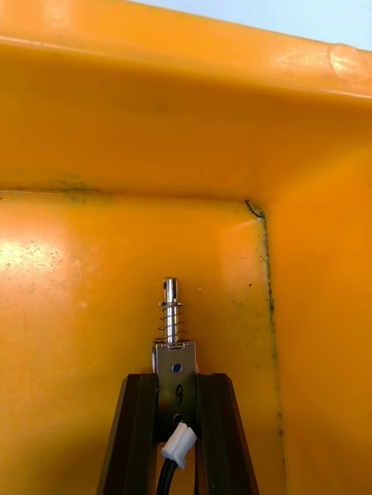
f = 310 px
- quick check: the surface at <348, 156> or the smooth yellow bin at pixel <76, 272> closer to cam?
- Pretty sure it's the surface at <348, 156>.
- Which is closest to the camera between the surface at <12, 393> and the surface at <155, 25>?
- The surface at <155, 25>, it seems.
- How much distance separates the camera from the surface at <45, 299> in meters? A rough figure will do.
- Looks like 0.11 m.
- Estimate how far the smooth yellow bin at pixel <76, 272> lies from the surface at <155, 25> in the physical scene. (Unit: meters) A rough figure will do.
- They're about 0.08 m apart.
